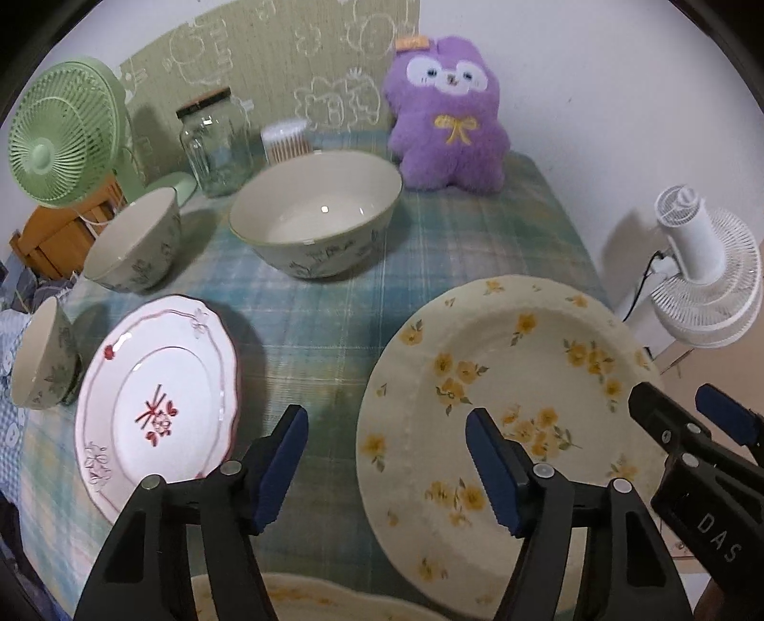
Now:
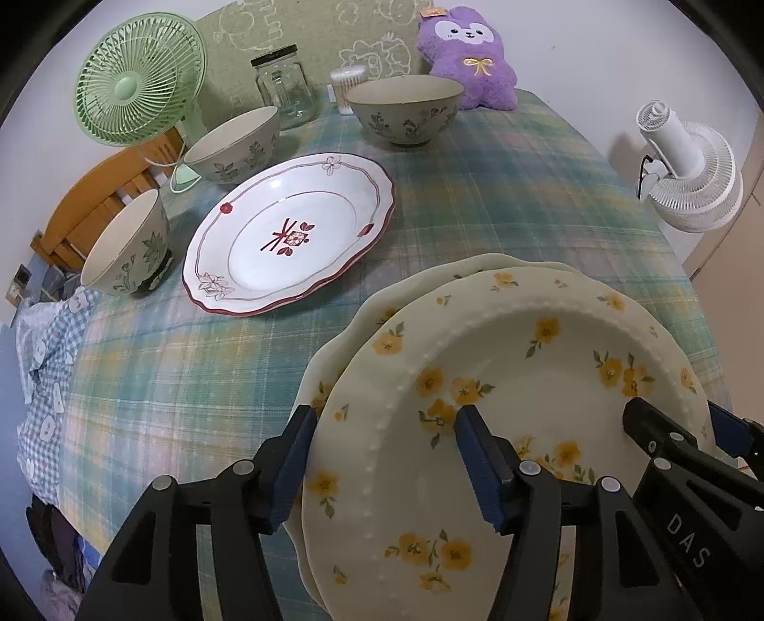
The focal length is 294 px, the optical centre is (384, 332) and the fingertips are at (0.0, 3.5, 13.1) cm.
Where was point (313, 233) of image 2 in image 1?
[174, 423]
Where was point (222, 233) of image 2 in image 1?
[106, 387]
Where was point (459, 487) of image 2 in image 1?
out of view
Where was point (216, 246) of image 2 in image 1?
[100, 404]
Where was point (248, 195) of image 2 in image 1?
[128, 338]
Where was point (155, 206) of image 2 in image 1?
[52, 335]
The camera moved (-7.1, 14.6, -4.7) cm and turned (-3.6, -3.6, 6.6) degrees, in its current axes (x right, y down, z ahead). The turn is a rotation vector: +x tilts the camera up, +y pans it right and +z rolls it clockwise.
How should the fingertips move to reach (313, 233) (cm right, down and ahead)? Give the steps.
Same point in image 1: (174, 423)
Lens distortion: too large to triangulate
Depth by eye: about 21.7 cm
Right of the camera: about -5.7 cm
Down from the camera: about -7.8 cm
From the fingertips = (right, down, depth) - fingertips = (-5.7, -7.8, 21.7) - (0.0, 3.5, 13.1) = (-5.7, -11.3, 8.6) cm
Is that point where the fingertips would close? no
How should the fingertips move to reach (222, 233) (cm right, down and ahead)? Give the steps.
Same point in image 1: (106, 387)
Lens distortion: too large to triangulate
Depth by eye: about 22.1 cm
Right of the camera: about -14.4 cm
Down from the camera: about -8.8 cm
From the fingertips = (right, down, depth) - fingertips = (-14.4, -8.8, 22.1) - (0.0, 3.5, 13.1) = (-14.4, -12.3, 9.0) cm
Is that point where the fingertips would close? no
